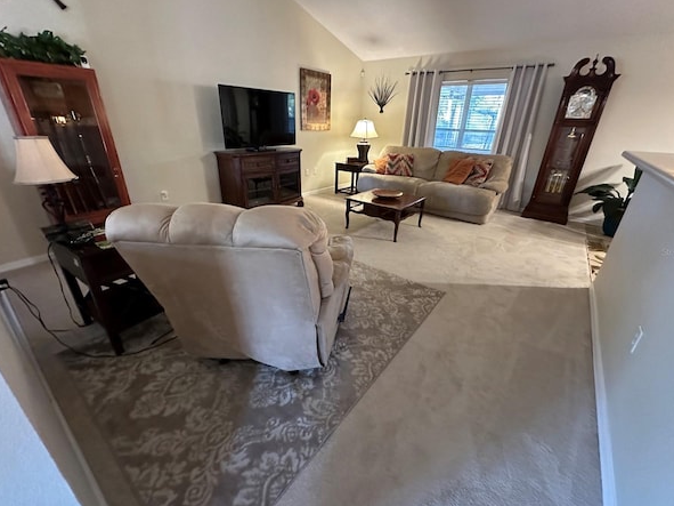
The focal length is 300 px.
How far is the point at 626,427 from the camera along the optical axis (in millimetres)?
1151

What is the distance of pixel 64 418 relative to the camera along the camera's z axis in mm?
1311

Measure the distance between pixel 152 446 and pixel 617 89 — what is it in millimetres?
5593

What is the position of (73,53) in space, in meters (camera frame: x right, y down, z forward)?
(-2.16, -1.64, 2.44)

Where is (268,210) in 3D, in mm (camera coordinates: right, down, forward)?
(-249, -154, 1085)

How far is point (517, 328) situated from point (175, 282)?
2.10 metres

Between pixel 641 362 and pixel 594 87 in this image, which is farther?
pixel 594 87

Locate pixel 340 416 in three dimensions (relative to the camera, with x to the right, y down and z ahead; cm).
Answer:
(2, 76, 138)

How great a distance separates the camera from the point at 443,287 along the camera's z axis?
248 centimetres

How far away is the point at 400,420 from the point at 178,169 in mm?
3534

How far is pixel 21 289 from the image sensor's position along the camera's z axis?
2.32 meters

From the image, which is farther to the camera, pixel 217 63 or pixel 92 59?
pixel 217 63

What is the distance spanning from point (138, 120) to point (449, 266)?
11.5ft

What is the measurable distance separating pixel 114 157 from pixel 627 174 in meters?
5.96

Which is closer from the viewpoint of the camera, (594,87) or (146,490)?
(146,490)

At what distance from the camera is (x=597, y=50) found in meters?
3.61

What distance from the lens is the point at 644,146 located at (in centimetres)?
362

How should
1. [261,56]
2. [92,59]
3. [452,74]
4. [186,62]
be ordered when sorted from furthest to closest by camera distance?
[452,74] > [261,56] > [186,62] > [92,59]

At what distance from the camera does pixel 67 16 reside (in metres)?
2.52

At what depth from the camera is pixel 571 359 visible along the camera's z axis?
1766 millimetres

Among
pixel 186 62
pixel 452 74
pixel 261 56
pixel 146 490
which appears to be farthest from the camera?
pixel 452 74

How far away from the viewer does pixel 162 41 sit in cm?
309

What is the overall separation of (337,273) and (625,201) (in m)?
4.00
